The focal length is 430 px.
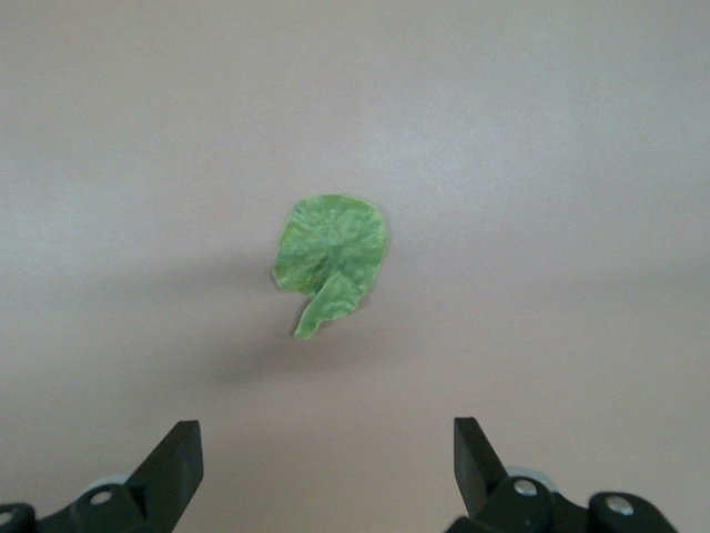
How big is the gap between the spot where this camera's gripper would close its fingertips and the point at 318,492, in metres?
0.34

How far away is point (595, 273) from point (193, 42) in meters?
0.45

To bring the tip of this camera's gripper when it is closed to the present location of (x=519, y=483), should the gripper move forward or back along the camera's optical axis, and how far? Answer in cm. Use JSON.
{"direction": "back", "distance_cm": 5.8}

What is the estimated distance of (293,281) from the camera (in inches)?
16.76

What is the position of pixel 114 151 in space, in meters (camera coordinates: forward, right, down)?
(0.413, -0.236, -0.113)

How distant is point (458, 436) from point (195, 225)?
0.35 m

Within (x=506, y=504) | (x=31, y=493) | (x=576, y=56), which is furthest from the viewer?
(x=31, y=493)

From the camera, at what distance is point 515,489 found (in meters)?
0.10

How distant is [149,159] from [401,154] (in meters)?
0.24

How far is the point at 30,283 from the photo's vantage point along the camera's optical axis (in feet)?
1.41

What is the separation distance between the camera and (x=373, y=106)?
404 mm

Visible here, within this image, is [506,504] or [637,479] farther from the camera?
[637,479]

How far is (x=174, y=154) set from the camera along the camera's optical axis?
1.355 ft

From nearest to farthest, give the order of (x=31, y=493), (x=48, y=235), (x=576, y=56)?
(x=576, y=56) → (x=48, y=235) → (x=31, y=493)

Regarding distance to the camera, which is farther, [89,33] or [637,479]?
[637,479]

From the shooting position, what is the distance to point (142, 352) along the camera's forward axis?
17.20 inches

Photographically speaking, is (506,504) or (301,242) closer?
(506,504)

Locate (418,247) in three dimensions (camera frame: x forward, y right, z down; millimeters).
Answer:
(420, 59, -21)

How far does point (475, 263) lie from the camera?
0.42 metres

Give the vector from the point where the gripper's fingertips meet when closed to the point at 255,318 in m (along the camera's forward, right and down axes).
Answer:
(0.267, -0.092, -0.010)

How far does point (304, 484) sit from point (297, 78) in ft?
1.34

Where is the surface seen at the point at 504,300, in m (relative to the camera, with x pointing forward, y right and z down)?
(0.425, 0.145, 0.032)

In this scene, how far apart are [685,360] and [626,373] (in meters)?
0.06

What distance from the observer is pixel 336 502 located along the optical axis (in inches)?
17.82

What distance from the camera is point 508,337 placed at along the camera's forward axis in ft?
1.41

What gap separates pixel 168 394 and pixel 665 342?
0.51m

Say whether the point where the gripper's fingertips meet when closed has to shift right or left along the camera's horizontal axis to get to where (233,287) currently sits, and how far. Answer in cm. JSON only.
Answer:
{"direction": "left", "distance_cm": 11.3}
